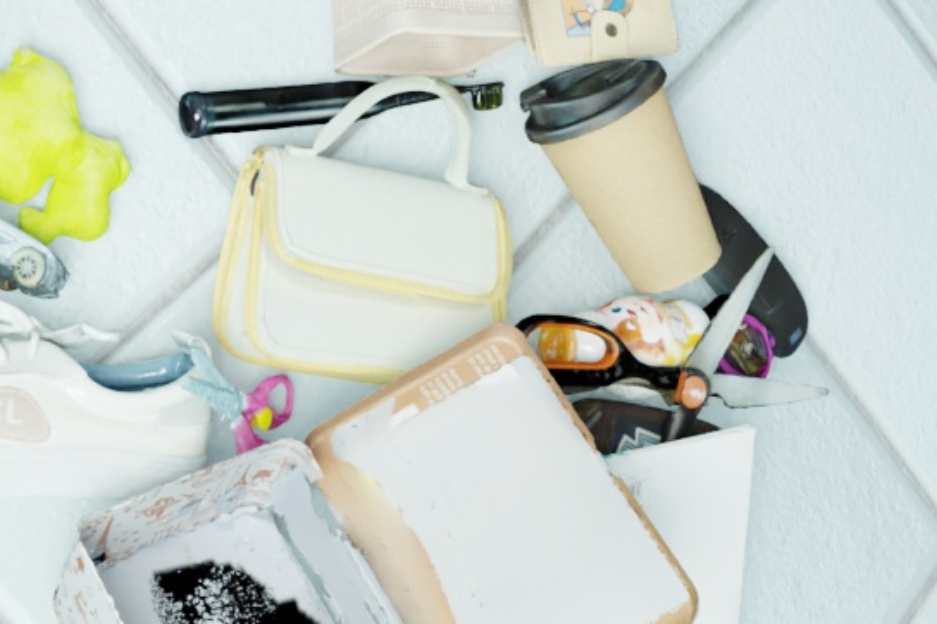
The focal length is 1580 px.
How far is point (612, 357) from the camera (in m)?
0.922
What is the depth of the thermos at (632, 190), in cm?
97.1
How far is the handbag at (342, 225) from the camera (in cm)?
88.6
